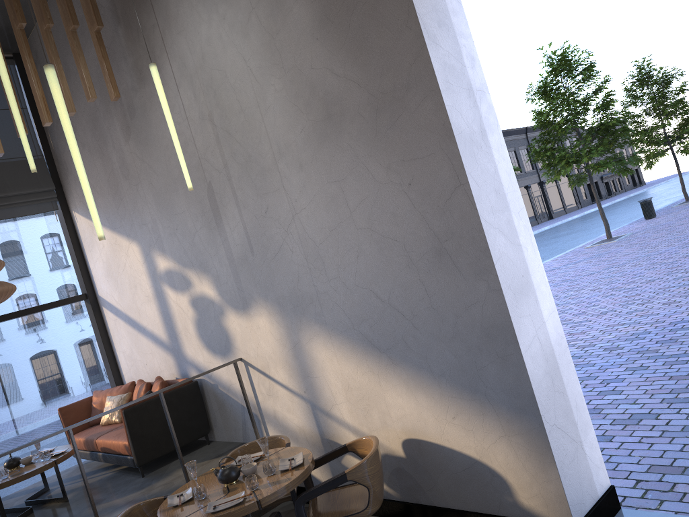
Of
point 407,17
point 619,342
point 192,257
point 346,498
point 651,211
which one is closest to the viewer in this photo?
point 407,17

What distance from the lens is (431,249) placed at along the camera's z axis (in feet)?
12.2

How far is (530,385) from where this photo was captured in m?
3.41

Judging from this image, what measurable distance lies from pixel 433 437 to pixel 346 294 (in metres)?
1.17

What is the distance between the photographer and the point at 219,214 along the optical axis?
5.36 m

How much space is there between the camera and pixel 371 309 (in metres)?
4.21

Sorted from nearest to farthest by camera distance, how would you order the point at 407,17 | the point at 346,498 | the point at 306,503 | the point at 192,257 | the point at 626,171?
the point at 407,17 < the point at 346,498 < the point at 306,503 < the point at 192,257 < the point at 626,171

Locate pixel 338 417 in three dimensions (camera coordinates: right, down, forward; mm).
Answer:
(-51, 1272, 4771)

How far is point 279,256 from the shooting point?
4.85m

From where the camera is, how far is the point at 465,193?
344cm

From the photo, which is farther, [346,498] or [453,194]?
[346,498]

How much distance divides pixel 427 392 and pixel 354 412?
832 mm

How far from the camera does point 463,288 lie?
11.8 ft

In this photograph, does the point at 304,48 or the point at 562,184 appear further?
the point at 562,184

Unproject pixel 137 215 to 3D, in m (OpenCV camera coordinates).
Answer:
(-2.27, -0.48, 6.54)

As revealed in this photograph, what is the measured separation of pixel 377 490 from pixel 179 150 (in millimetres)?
2853

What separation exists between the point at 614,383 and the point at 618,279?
6.57 m

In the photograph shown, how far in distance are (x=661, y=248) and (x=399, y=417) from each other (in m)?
12.6

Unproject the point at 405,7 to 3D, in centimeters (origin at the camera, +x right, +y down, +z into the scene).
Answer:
(35, -145, 345)

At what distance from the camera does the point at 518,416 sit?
352cm

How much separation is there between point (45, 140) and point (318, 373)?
5.50m

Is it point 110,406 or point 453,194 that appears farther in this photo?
point 110,406

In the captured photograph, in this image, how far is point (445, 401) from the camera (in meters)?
3.91
